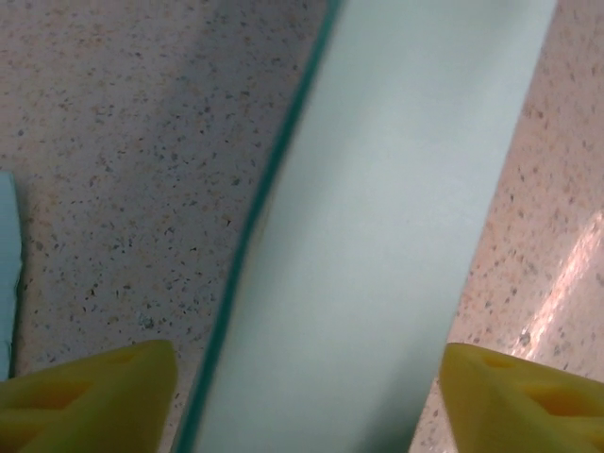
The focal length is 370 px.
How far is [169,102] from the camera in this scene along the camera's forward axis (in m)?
0.187

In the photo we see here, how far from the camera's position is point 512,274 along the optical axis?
0.160 m

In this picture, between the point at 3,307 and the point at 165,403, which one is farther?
the point at 3,307

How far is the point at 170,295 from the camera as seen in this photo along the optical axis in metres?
0.179

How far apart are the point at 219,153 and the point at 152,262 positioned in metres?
0.064

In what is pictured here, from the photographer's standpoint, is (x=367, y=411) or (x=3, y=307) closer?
(x=367, y=411)

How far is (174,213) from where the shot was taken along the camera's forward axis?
0.598ft

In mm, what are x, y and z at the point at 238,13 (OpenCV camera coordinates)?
(-33, -109, 187)

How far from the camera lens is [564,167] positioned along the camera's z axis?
161 mm

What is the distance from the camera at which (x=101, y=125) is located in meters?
0.191

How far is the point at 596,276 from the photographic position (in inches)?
6.15

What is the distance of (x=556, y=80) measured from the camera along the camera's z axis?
6.49 inches

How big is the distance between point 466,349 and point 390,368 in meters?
0.027

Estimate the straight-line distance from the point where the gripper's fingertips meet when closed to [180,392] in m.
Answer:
0.110

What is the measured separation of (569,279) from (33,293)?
0.843 ft

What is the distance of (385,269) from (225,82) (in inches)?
6.01

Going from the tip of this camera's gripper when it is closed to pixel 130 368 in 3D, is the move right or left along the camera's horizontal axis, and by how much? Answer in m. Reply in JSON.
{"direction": "left", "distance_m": 0.036}

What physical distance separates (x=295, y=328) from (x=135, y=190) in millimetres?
151

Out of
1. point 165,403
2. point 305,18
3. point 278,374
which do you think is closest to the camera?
point 278,374

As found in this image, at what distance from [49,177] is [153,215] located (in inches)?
2.49

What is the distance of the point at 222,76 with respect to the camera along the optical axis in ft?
0.607

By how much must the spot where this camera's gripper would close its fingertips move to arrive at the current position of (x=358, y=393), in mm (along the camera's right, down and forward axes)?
(9, -4, -27)

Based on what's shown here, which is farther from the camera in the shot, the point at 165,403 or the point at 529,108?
the point at 529,108

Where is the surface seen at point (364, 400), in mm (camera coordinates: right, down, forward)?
(11, 31, 66)

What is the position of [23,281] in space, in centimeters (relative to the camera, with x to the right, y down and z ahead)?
(-14.5, 2.9, 18.9)

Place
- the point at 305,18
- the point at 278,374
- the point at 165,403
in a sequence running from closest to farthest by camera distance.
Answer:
the point at 278,374
the point at 165,403
the point at 305,18

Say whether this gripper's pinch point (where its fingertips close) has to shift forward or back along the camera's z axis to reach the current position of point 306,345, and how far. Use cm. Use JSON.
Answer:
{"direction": "back", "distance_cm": 2.8}
